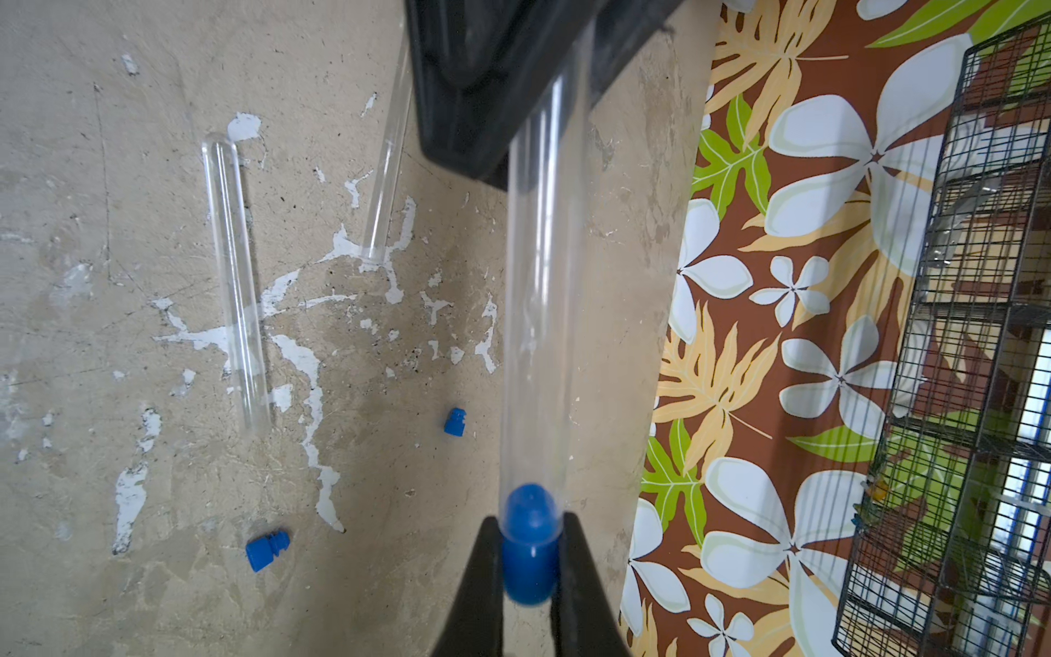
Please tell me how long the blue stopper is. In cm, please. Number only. 2.5
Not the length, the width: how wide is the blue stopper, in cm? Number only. 1.2
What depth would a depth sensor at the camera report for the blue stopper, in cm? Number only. 7.9
